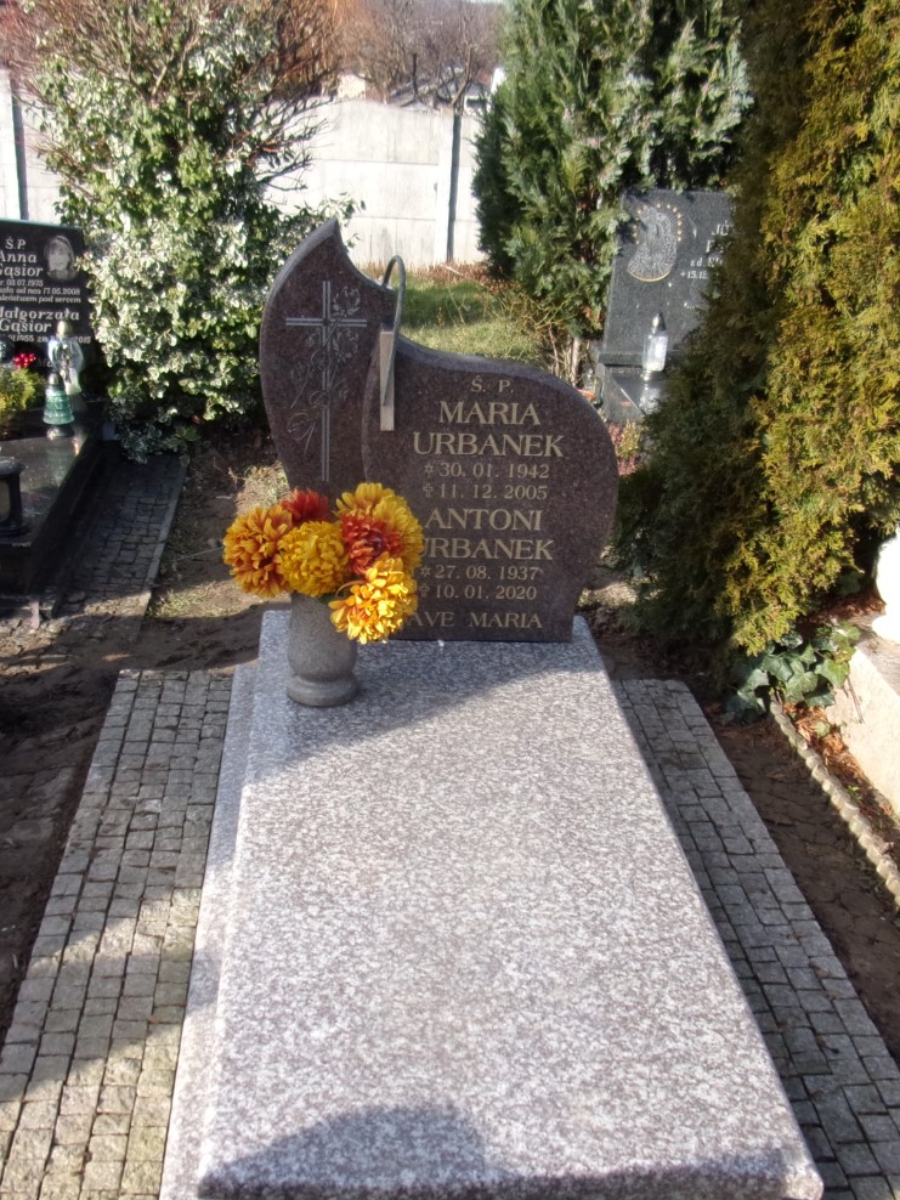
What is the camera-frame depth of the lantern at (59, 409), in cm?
443.7
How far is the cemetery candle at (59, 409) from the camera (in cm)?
443.7
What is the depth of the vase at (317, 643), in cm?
241.2
